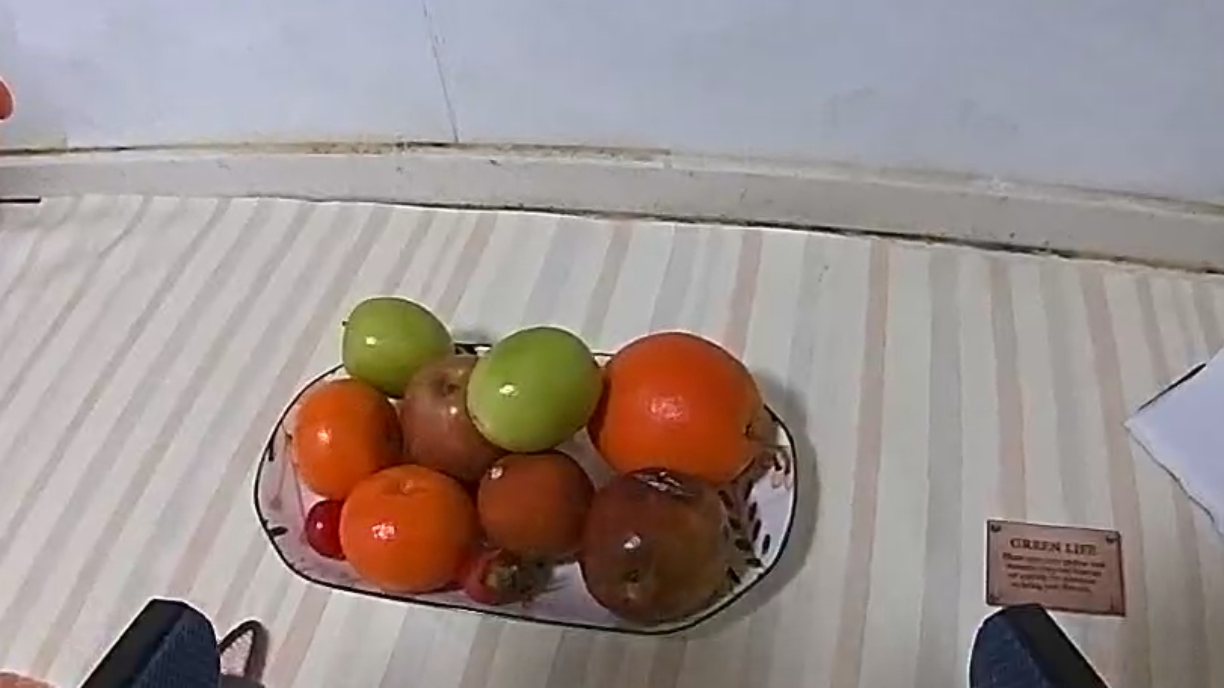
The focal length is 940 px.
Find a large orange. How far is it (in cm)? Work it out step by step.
Pixel: (685, 406)
Endpoints: (603, 396), (764, 415)
Span in pixels = sqrt((764 - 603)^2 + (415 - 396)^2) = 162 px
Actual span: about 7.4 cm
Distance = focal length * actual span / span in pixels = 940 * 7.4 / 162 = 42.9 cm
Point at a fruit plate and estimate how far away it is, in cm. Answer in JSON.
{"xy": [761, 503], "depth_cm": 44.3}
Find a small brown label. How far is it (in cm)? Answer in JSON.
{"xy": [1070, 571], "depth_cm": 41.2}
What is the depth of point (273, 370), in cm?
56.8
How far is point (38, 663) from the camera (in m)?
0.43
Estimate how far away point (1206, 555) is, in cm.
40.3
